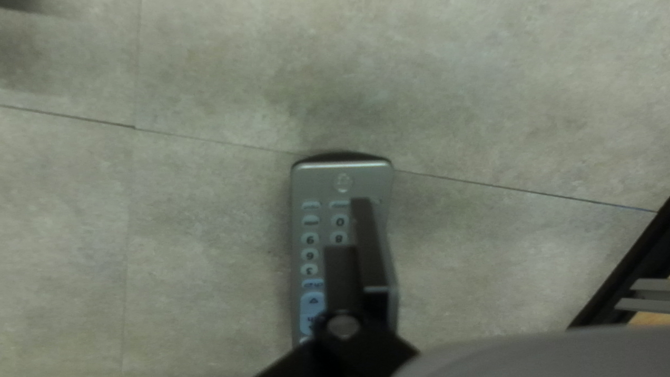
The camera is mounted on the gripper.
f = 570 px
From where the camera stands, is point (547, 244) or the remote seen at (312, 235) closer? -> remote seen at (312, 235)
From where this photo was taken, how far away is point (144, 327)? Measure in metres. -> 0.359
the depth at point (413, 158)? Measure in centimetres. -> 29.5
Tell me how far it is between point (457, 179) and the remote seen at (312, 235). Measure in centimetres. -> 8.5
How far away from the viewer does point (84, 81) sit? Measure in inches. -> 9.9
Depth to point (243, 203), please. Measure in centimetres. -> 30.2
